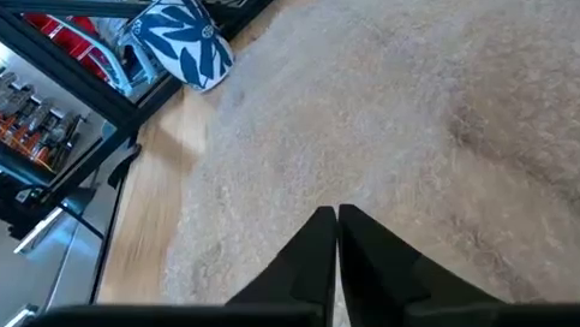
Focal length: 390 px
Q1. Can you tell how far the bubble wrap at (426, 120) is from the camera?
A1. Roughly 19.5 cm from the viewpoint.

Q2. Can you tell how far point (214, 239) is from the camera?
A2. Roughly 26.0 cm from the viewpoint.

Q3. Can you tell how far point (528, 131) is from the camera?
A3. Roughly 15.2 cm from the viewpoint.

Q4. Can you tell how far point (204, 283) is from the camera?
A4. Roughly 23.8 cm from the viewpoint.

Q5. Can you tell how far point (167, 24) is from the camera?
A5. Roughly 42.8 cm from the viewpoint.

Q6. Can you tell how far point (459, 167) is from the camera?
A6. Roughly 16.5 cm from the viewpoint.

